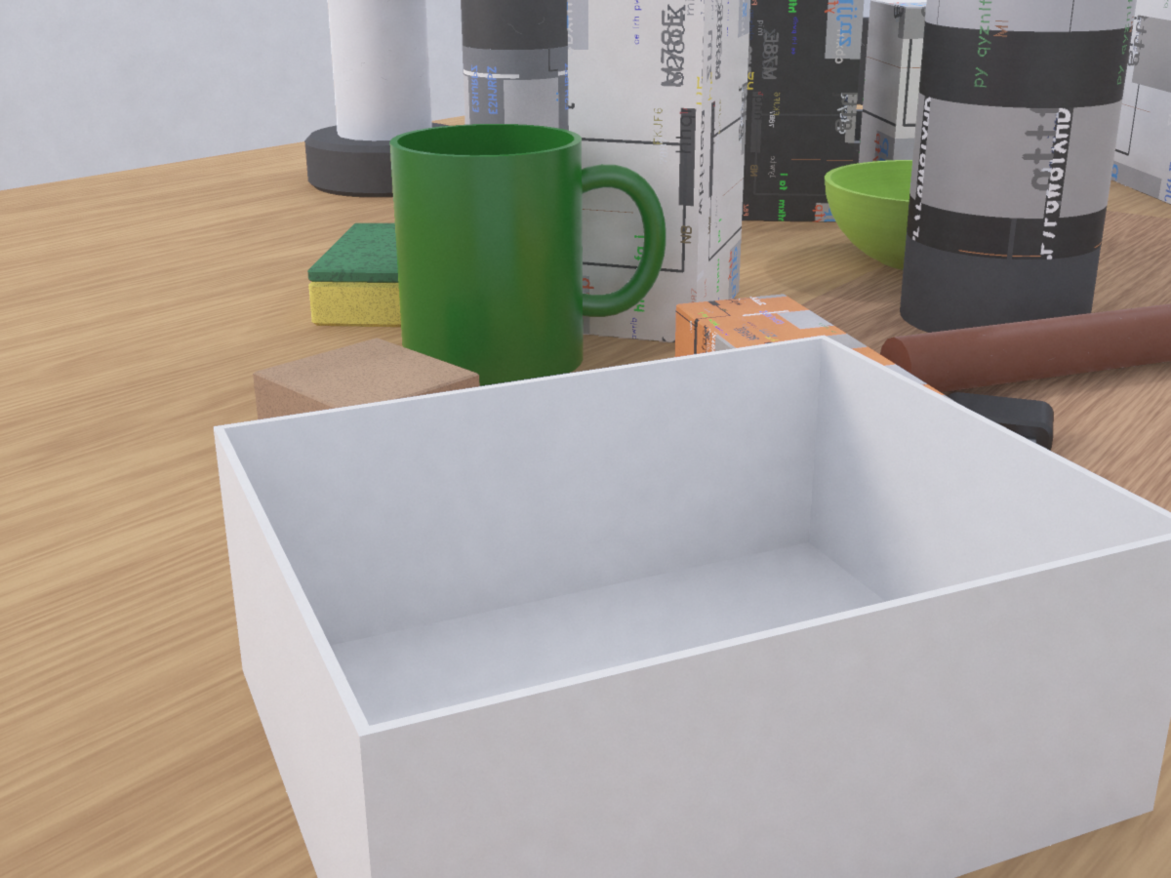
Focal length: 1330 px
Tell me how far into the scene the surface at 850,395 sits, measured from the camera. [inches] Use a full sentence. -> The camera sees the surface at 850,395 at a depth of 15.1 inches.
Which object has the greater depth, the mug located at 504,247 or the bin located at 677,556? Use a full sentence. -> Comparing the bin located at 677,556 and the mug located at 504,247, the more distant object is the mug.
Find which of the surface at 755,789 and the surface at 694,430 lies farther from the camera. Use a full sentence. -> Between the surface at 755,789 and the surface at 694,430, the greater distance from the camera belongs to the surface at 694,430.
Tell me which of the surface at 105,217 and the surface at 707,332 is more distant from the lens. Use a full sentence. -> When the surface at 105,217 and the surface at 707,332 are compared by camera distance, the farther is the surface at 105,217.
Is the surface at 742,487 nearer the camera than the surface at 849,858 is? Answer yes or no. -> No
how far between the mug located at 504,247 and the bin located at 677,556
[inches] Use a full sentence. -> A straight line from the mug located at 504,247 to the bin located at 677,556 would be 7.3 inches long.
